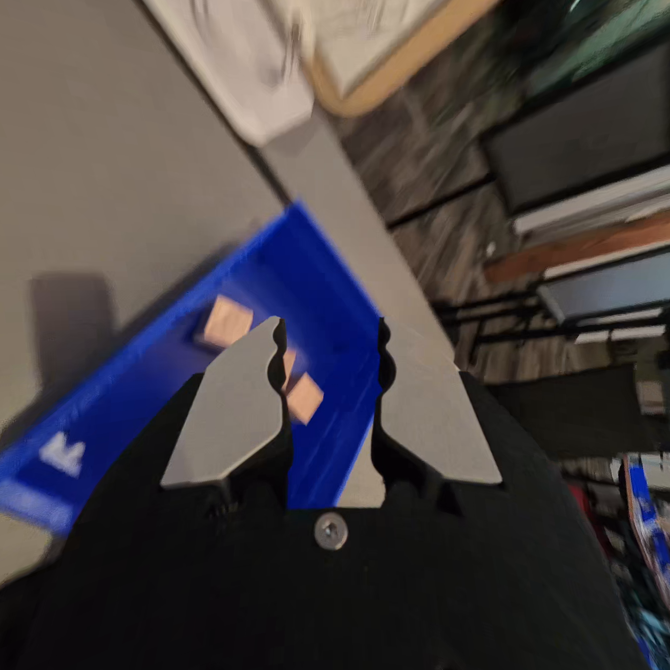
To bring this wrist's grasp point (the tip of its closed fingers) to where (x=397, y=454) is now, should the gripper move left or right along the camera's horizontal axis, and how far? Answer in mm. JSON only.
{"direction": "right", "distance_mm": 16}

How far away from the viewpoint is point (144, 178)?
274 mm

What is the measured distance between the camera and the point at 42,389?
21.3 cm

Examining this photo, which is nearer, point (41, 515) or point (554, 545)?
point (554, 545)

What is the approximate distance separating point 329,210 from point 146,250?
26.8cm

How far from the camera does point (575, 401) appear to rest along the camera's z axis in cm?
98.3

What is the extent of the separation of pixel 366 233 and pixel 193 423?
476mm

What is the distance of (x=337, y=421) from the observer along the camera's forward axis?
32.6cm

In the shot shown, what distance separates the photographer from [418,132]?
2.230 m

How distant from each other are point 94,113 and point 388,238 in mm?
431

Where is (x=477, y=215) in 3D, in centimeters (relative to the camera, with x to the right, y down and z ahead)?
(147.1, -122.7, 289.4)

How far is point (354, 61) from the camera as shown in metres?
0.249

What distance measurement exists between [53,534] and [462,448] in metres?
0.303

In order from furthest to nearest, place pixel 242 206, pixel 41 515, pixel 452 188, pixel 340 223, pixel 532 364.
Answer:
pixel 532 364
pixel 452 188
pixel 340 223
pixel 242 206
pixel 41 515

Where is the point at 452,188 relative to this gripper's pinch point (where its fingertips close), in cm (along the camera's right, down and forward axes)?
(106.6, -132.2, 240.5)

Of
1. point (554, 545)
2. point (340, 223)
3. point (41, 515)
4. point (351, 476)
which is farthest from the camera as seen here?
point (340, 223)

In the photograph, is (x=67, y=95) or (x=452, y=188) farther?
(x=452, y=188)

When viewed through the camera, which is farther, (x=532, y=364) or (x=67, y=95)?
(x=532, y=364)

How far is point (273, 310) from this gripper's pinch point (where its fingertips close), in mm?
220

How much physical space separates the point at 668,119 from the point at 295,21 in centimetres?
70.3

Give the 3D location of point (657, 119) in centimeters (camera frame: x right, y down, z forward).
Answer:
(58.6, -39.2, 51.1)

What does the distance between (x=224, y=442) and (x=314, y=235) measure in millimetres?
250

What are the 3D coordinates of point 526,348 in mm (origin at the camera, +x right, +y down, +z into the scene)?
(2371, 171, 3489)

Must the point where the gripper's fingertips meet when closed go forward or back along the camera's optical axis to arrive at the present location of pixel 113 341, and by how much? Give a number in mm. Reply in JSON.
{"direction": "forward", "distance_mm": 99}

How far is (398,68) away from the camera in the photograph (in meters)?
0.249

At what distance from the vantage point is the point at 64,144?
0.774ft

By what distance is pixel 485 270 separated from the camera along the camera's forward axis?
274.6 cm
